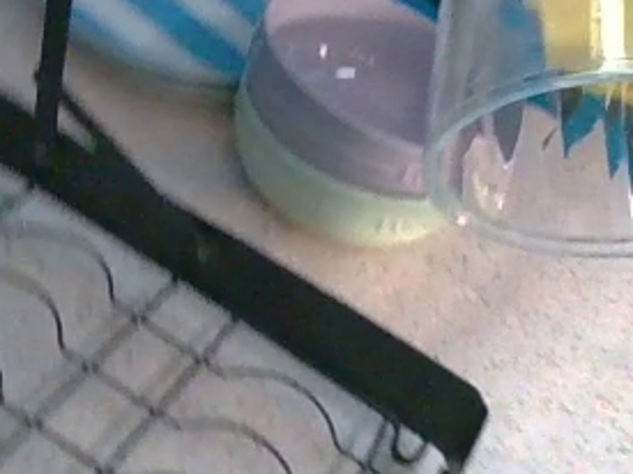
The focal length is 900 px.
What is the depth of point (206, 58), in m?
0.57
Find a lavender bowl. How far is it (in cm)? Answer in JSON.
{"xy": [355, 67], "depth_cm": 55.7}
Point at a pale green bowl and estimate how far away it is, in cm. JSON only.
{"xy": [318, 189], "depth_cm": 48.2}
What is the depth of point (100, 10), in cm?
55.8
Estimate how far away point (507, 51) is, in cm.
16.8
